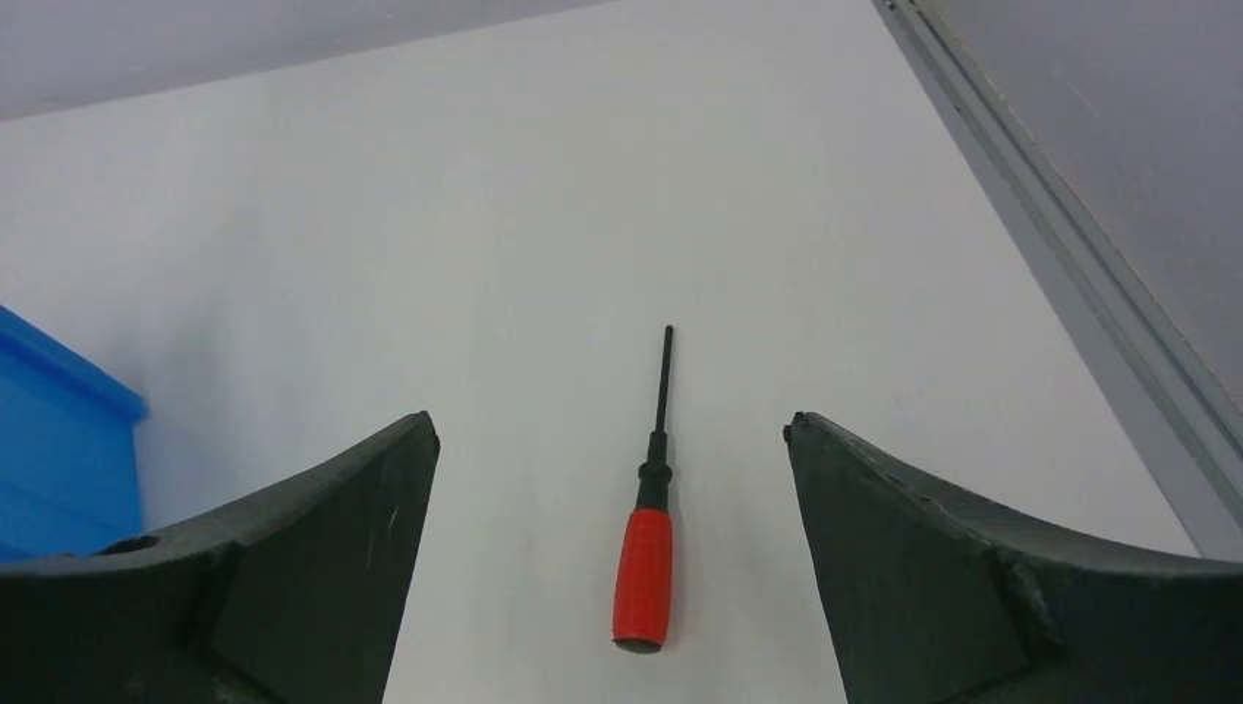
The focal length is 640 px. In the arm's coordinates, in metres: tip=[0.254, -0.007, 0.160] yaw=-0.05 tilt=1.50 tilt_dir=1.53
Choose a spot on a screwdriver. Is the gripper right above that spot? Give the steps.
Screwdriver: at (645, 568)
Going straight down, the gripper lands at: (666, 579)
Gap right in the image ≈ -0.008 m
Gap up in the image ≈ 0.005 m
Image right, in the arm's axes = (cos(yaw), sin(yaw)) = (cos(-0.05), sin(-0.05)) = (0.999, -0.050)
Image up, in the arm's axes = (-sin(yaw), cos(yaw)) = (0.050, 0.999)
Move = gap right × image right + gap up × image up = -0.008 × (0.999, -0.050) + 0.005 × (0.050, 0.999) = (-0.008, 0.005) m
Goal = tip + move = (0.254, -0.007) + (-0.008, 0.005) = (0.246, -0.002) m
Distance to move = √((-0.008)² + 0.005²) = 0.009 m
Lined up (within 0.02 m)? 0.009 < 0.02, so yes
